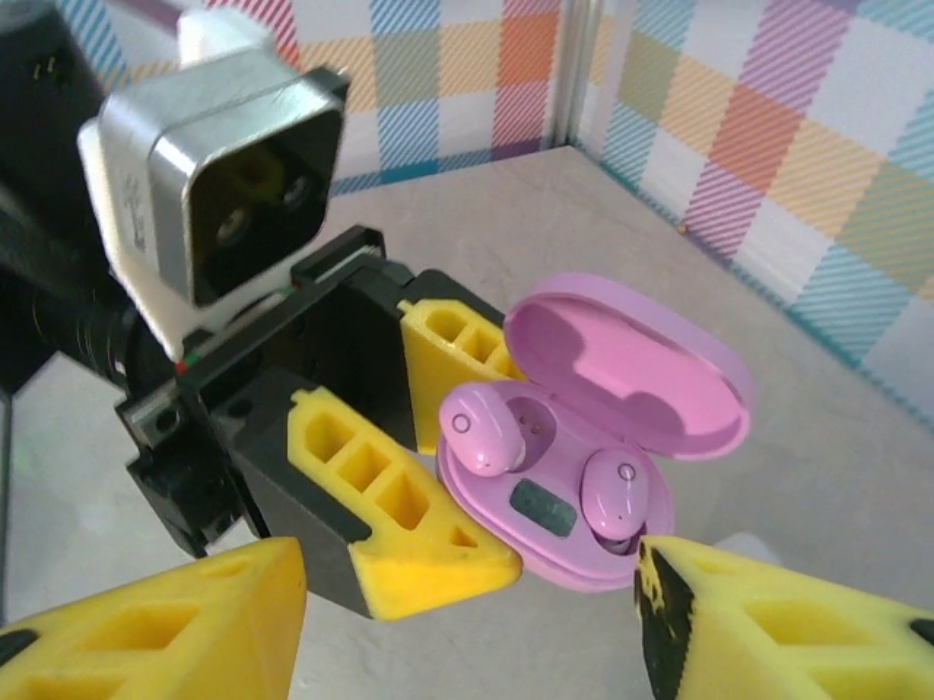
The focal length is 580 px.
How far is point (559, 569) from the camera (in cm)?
12.5
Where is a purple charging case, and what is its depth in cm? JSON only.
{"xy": [584, 511], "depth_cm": 13.0}
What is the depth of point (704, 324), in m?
0.58
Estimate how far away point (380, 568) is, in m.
0.12
